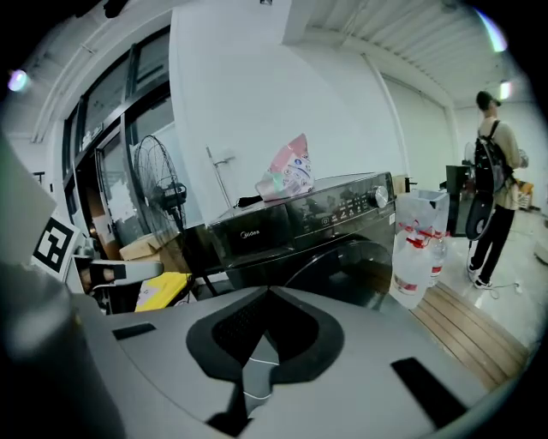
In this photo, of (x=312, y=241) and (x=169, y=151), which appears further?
(x=169, y=151)

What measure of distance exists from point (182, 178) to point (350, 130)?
1711 mm

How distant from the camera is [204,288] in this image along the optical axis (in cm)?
136.5

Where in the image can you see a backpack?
[491,189]

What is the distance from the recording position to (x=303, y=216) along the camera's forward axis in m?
0.305

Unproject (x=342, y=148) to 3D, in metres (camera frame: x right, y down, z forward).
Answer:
(0.633, -0.658, 0.979)

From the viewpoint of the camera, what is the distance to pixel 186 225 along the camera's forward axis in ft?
4.379

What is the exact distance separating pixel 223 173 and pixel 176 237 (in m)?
0.848

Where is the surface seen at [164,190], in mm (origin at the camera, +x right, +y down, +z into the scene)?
(-662, -197, 659)

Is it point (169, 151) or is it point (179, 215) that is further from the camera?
point (169, 151)

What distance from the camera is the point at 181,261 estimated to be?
1184mm

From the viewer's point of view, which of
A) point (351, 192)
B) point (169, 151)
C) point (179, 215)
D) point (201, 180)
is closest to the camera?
point (351, 192)

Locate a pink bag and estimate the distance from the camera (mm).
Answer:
[287,176], 315 mm

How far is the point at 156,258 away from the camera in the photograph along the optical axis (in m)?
0.861

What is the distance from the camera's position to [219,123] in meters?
0.829

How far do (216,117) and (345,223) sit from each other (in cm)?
115.7

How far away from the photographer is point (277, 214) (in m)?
0.301

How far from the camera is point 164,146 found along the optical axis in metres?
1.046

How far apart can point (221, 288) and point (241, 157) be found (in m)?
1.389
